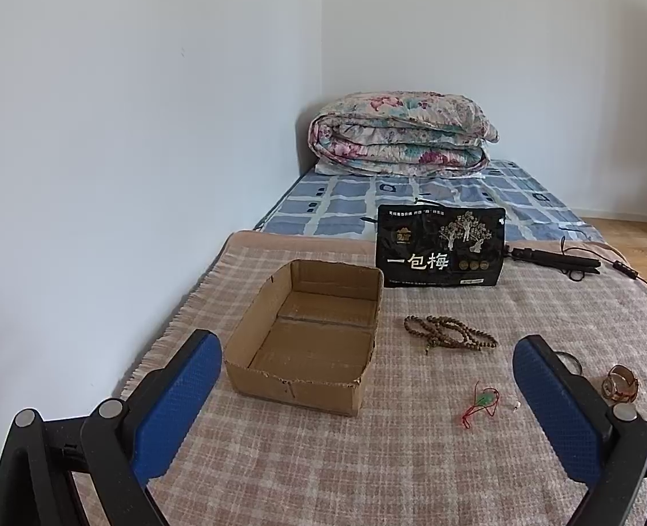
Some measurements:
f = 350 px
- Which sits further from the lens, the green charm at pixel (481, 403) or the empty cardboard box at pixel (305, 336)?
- The empty cardboard box
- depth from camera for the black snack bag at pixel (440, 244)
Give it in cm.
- 60 cm
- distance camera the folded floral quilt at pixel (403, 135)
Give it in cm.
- 127 cm
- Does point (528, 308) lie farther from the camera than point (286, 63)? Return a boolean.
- False
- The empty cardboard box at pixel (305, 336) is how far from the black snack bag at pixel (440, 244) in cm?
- 29 cm
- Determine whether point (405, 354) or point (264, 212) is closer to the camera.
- Point (405, 354)
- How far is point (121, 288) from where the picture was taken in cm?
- 46 cm
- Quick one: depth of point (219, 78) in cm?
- 67 cm
